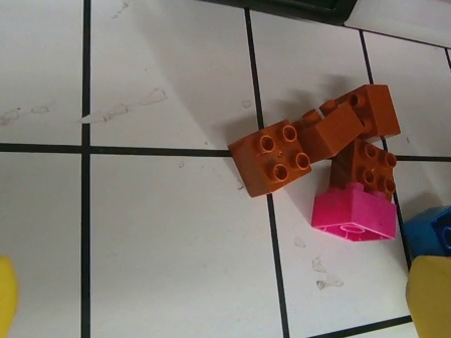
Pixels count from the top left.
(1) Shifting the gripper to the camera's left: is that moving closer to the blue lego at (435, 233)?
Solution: No.
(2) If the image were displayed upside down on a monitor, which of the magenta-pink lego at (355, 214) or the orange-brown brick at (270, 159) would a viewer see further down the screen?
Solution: The orange-brown brick.
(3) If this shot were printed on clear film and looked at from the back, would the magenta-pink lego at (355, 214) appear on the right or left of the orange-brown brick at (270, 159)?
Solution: Left.
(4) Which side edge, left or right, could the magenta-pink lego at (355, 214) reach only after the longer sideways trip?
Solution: Left.
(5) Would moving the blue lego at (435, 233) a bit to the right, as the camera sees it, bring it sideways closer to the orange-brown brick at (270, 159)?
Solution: No.
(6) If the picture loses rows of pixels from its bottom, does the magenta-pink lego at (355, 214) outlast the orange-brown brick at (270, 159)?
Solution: No.
